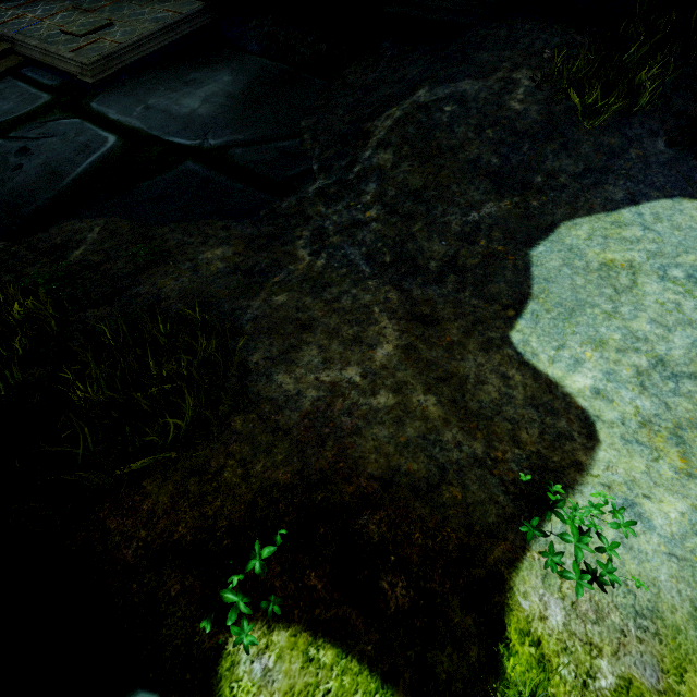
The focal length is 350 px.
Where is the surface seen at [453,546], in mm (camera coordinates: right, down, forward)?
(587, 1103, 1945)

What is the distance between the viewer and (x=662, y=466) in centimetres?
224

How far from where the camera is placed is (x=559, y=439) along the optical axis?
2.37 m

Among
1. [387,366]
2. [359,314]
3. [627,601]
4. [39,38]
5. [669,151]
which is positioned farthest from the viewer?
[39,38]

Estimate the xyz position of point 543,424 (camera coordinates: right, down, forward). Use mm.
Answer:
(1367, 529, 2438)

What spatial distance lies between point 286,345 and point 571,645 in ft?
8.36

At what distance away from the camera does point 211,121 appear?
5684mm

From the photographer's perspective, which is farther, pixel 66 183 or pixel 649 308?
pixel 66 183

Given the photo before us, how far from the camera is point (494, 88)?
4262 millimetres

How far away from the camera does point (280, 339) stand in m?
3.09

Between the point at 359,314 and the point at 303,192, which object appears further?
the point at 303,192

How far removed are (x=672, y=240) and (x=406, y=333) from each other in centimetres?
270

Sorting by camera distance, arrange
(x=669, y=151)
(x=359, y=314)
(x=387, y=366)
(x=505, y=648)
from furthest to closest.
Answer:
(x=669, y=151), (x=359, y=314), (x=387, y=366), (x=505, y=648)

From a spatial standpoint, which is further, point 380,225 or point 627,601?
point 380,225

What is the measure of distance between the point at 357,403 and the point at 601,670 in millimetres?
1822

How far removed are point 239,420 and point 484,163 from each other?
380cm

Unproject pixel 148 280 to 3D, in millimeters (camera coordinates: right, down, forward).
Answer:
(-2135, -727, 3723)

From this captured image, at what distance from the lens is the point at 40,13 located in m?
8.07

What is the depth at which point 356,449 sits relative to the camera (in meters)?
2.35

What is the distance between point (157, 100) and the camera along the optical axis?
6.17m

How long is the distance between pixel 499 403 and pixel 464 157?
3.01m

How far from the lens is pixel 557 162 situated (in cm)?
385

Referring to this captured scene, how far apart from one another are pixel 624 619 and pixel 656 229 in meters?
3.38
